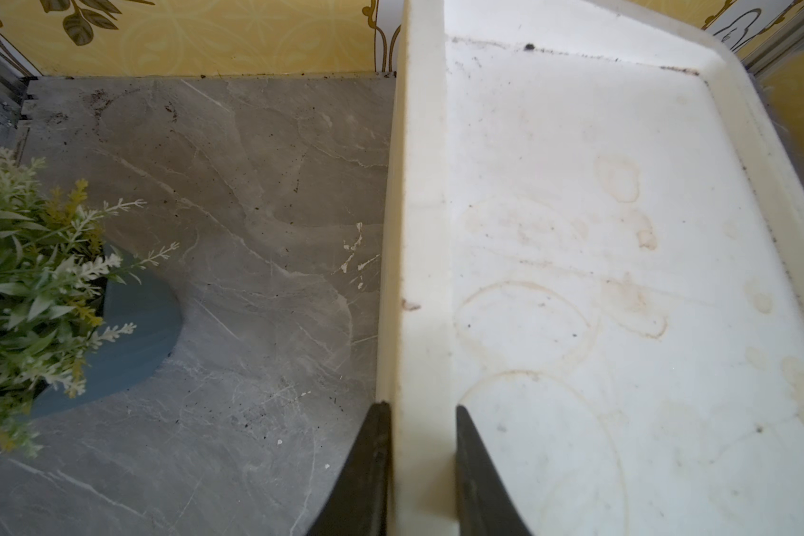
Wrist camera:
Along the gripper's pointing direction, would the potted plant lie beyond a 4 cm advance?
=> yes
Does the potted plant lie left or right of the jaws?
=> Left, no doubt.
